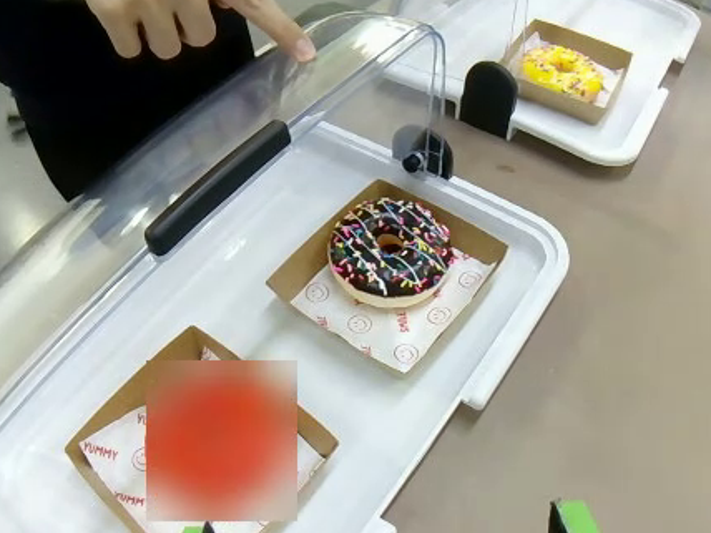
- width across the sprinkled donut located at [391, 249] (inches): 3.5
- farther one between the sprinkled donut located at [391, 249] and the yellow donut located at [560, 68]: yellow donut
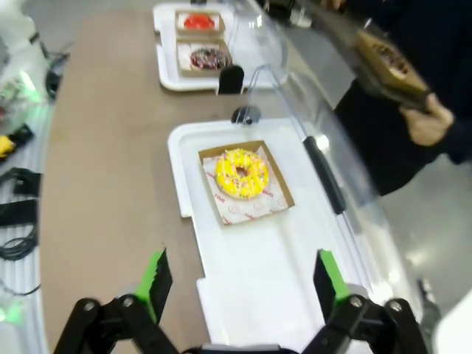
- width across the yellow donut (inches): 3.6
